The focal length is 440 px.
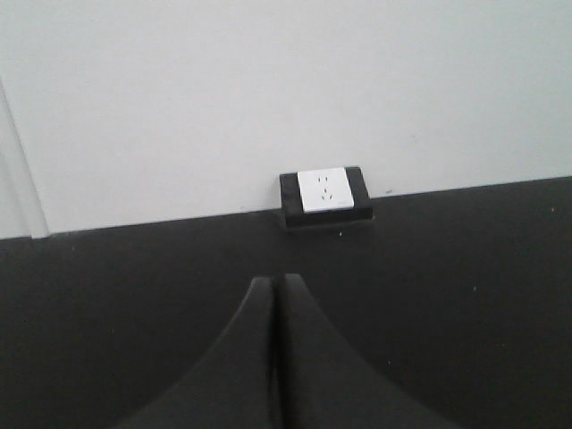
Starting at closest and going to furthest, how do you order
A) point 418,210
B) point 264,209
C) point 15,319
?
point 15,319 → point 418,210 → point 264,209

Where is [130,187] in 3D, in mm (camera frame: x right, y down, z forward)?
(-259, -11, 780)

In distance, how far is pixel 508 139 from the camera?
2.673ft

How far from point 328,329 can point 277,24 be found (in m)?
0.674

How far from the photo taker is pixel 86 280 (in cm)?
63.8

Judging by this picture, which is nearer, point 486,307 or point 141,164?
point 486,307

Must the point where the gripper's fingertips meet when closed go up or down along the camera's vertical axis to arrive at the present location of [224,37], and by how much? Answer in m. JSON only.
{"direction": "up", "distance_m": 0.277}

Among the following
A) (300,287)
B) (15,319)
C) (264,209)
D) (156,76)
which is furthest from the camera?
(264,209)

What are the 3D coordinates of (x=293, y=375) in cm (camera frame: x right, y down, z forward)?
(0.3, 3.3, 7.9)

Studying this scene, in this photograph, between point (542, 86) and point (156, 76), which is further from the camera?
point (542, 86)

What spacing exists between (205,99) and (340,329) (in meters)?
0.433

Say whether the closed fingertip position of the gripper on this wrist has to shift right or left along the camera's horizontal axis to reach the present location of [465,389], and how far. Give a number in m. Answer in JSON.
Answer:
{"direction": "right", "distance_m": 0.173}

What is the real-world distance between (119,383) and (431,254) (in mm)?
435

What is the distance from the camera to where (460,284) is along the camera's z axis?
55.8 centimetres

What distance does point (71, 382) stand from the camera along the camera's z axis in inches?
17.87

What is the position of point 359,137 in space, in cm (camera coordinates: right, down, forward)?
(14.9, -10.1, 78.7)

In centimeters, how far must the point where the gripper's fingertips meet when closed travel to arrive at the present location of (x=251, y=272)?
51.0

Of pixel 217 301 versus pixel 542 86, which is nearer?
pixel 217 301

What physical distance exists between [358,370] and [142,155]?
73.5cm

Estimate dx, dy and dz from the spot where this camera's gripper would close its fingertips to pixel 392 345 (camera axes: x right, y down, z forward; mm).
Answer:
(123, 131, 347)

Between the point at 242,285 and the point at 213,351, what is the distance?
1.716 feet

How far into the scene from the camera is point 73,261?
69.2 centimetres

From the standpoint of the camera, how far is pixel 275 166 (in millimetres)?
795

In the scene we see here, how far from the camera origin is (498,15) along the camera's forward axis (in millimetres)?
722

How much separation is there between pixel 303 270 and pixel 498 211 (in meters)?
0.362

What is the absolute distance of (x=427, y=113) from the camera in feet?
2.561

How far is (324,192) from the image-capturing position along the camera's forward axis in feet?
2.483
